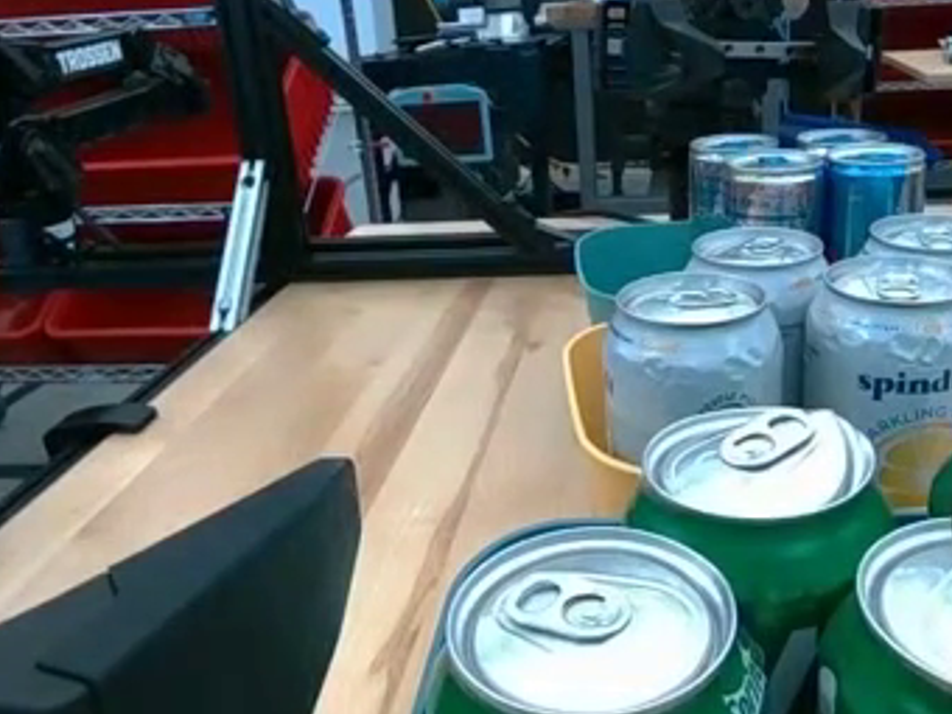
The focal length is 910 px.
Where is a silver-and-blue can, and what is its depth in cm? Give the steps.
Position in the image: (777, 175)
Edges: (726, 191), (821, 191)
Apparent size = 821 − 726 = 95 px
Real size ≈ 5.0 cm
Depth = focal length × real size / apparent size = 910 × 5.0 / 95 = 47.9 cm
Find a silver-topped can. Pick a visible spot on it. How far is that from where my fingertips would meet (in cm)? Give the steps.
Where the fingertips would meet: pixel (660, 486), depth ≈ 10.9 cm
Silver-topped can: pixel (695, 354), depth ≈ 30.1 cm
Forward = object depth − fingertip depth = 30.1 − 10.9 = 19.2 cm
Right of the fingertips ≈ 3.0 cm
Down from the fingertips ≈ -1.1 cm
Total distance = √(forward² + right² + down²) = √(19.2² + 3.0² + (-1.1)²) = 19.5 cm
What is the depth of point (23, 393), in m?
2.480
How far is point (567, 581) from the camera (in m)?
0.176
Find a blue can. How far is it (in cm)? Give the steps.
Position in the image: (869, 172)
Edges: (827, 201), (922, 201)
Apparent size = 922 − 827 = 95 px
Real size ≈ 5.1 cm
Depth = focal length × real size / apparent size = 910 × 5.1 / 95 = 48.9 cm
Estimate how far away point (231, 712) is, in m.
0.076
